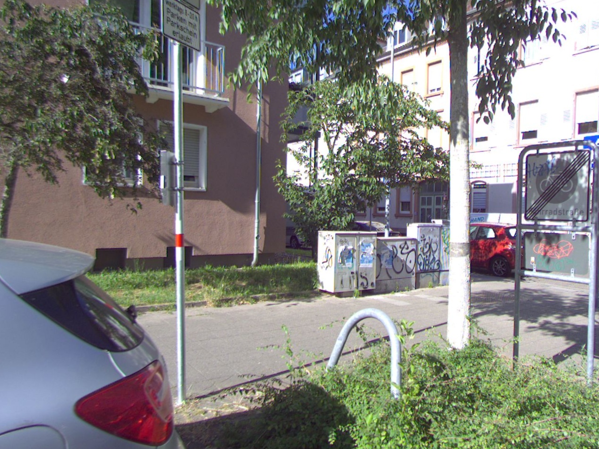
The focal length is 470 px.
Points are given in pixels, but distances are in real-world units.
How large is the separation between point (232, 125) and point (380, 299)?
18.1ft

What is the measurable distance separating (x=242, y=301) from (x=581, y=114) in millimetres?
19044

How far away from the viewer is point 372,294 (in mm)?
8449

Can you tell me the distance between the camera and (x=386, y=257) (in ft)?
29.1

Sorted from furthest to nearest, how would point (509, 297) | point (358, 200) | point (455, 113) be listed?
point (358, 200), point (509, 297), point (455, 113)

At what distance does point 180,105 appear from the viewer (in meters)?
3.74

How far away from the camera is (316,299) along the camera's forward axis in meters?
7.85

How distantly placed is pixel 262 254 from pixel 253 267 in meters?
1.06

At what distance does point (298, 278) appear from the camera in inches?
361

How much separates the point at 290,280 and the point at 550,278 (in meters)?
7.62

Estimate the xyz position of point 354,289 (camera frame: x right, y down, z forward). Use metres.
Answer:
(0.99, 1.12, 8.33)

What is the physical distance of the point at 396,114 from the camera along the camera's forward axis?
4.15m

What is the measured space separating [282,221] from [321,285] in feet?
12.1

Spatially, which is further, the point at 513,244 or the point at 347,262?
the point at 513,244

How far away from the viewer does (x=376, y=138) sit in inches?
386

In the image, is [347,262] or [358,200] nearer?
[347,262]

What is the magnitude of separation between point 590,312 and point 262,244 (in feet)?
23.6

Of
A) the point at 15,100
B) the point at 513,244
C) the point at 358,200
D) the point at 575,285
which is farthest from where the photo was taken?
the point at 513,244

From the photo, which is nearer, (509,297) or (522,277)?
(522,277)

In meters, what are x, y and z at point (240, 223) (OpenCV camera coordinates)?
(-1.37, -0.02, 11.29)

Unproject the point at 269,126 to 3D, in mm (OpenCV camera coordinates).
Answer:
(-699, -2288, 11600)

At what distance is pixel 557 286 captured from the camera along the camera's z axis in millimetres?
10300

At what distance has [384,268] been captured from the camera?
8.85 metres
